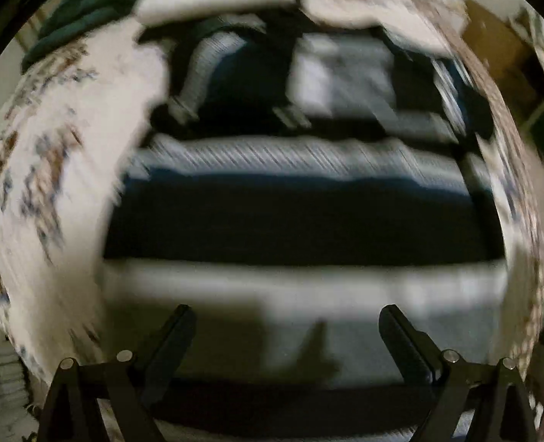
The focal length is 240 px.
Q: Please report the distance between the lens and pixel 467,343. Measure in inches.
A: 5.5 inches
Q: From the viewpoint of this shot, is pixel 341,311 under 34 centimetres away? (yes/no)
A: Yes
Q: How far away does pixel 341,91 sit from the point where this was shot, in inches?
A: 8.3 inches
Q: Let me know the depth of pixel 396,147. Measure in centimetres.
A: 18.9 centimetres
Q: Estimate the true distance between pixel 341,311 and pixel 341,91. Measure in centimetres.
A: 21.1 centimetres
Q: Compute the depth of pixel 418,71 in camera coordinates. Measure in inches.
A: 8.3 inches
